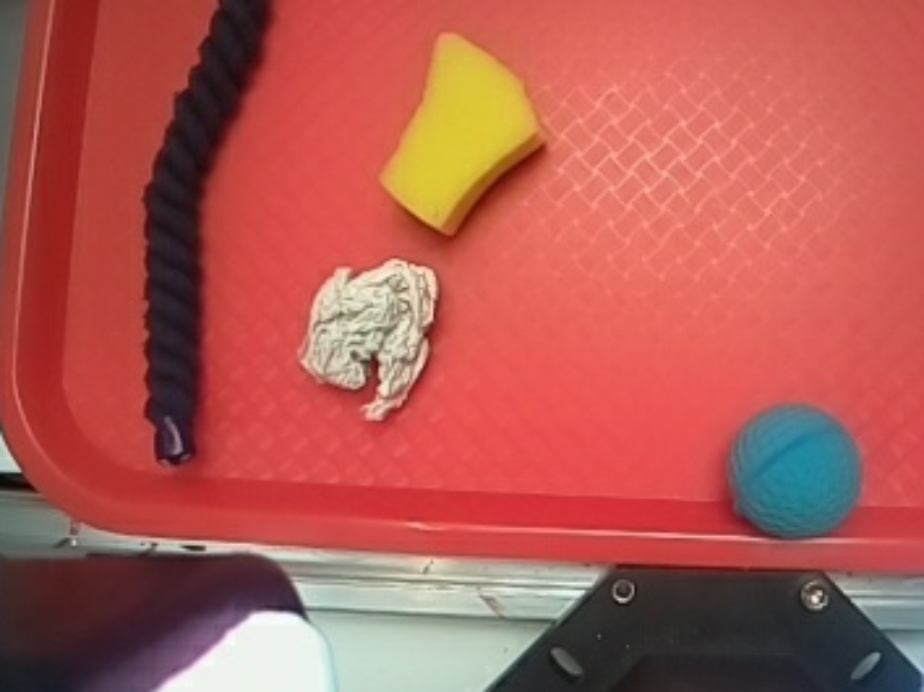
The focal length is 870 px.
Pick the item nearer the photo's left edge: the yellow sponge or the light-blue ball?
the yellow sponge
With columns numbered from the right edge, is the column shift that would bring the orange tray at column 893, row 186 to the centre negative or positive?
positive
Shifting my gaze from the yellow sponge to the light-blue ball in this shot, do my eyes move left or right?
right
